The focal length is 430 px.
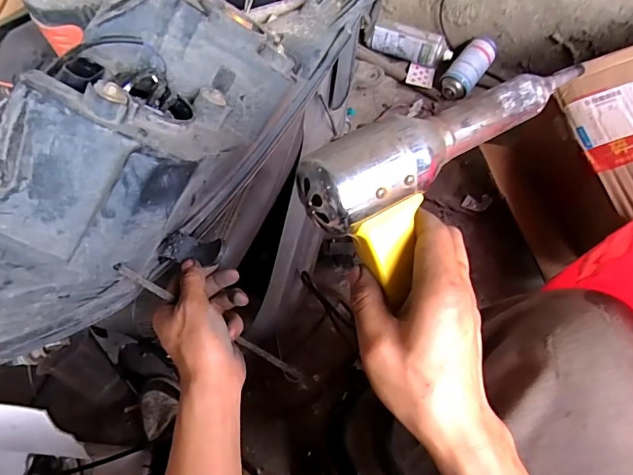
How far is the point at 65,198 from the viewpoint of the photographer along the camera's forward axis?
0.318m

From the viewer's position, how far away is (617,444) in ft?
0.877

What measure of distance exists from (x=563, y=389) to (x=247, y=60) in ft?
1.226

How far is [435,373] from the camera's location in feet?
0.765

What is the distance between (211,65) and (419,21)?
0.683 m

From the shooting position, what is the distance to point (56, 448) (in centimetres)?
49.2

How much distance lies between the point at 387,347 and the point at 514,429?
121mm

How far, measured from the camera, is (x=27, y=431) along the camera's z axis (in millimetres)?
487

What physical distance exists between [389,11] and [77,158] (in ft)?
2.687

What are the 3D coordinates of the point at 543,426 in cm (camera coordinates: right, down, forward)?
(14.9, 12.5, 28.2)

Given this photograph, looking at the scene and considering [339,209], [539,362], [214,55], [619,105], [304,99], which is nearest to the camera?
[339,209]

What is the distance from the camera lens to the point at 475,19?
2.841 feet

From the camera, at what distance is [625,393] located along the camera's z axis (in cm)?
26.9

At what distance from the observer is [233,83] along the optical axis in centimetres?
41.7

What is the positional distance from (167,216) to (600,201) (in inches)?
23.51

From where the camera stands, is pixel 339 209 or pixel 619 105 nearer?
pixel 339 209

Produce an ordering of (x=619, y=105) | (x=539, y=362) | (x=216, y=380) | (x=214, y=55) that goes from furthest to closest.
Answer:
(x=619, y=105) > (x=214, y=55) > (x=216, y=380) > (x=539, y=362)

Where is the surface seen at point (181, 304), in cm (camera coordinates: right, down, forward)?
(-11.4, 5.7, 36.3)

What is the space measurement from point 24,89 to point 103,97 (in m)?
0.049

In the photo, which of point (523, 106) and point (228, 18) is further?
point (228, 18)

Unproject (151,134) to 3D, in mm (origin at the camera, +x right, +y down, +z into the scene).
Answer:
(-129, -80, 334)

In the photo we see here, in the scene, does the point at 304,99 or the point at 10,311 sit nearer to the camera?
the point at 10,311

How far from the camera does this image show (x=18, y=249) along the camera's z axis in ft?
1.058
